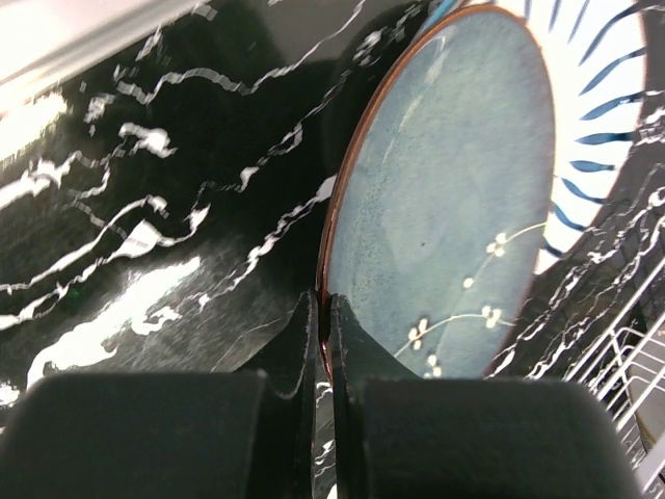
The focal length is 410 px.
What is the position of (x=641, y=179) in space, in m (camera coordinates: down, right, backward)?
(-0.073, 0.302, -0.394)

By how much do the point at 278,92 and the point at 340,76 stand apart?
0.037m

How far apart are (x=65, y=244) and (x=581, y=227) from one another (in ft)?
1.084

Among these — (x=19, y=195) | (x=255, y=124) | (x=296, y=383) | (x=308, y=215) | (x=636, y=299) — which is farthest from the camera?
(x=636, y=299)

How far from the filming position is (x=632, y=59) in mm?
261

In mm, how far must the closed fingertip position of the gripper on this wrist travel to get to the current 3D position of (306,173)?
103

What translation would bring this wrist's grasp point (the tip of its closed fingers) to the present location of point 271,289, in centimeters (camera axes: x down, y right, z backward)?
(0.2, -3.5, -8.8)

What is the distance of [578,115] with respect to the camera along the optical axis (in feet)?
0.884

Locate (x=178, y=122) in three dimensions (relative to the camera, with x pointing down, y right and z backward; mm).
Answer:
(-62, -74, -192)

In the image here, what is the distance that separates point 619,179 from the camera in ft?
1.232

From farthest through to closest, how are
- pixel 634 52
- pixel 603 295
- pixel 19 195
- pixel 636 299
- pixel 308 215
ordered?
pixel 636 299 > pixel 603 295 > pixel 634 52 > pixel 308 215 > pixel 19 195

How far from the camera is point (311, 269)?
246 millimetres

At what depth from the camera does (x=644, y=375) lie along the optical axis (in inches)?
17.49

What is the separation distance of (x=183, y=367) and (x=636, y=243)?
45.2 cm

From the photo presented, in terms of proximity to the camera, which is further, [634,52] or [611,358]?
[611,358]

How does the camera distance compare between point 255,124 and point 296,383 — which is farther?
point 255,124

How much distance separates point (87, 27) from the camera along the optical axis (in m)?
0.167

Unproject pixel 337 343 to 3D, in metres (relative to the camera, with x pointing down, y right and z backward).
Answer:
(0.022, 0.001, -0.100)

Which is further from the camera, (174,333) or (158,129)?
(174,333)

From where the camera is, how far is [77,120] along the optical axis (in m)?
0.173

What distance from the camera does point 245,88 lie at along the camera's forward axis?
0.202 metres

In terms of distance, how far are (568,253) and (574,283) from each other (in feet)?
0.120

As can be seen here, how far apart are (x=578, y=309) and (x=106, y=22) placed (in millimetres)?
437

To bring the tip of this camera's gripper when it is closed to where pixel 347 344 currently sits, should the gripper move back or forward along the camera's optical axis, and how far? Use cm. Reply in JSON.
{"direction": "back", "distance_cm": 5.3}

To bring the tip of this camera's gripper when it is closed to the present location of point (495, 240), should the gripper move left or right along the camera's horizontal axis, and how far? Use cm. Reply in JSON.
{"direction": "right", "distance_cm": 10.3}

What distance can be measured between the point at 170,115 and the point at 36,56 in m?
0.053

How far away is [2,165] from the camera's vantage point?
0.543 feet
